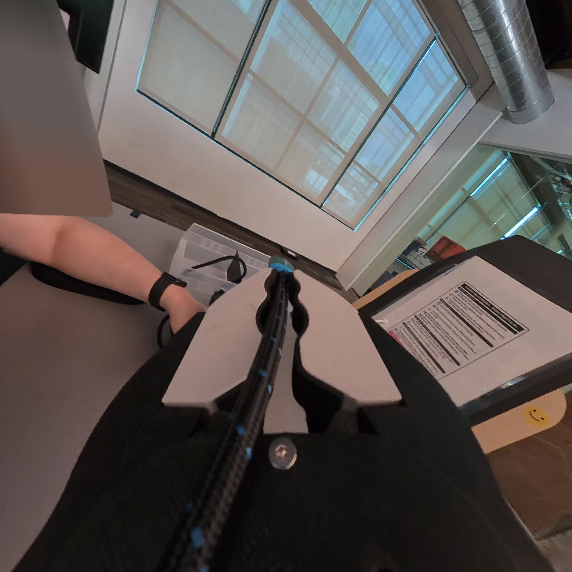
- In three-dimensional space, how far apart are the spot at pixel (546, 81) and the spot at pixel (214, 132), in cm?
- 318.9 cm
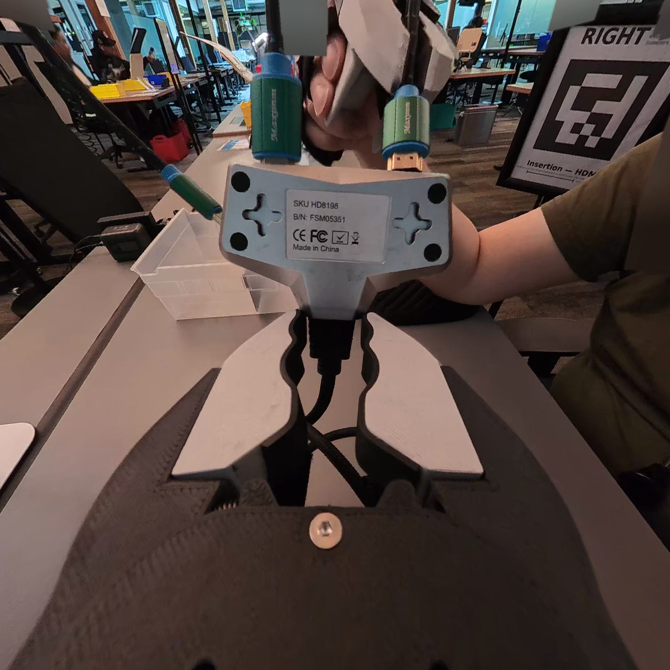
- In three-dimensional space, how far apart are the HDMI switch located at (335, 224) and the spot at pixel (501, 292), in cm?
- 35.9 cm
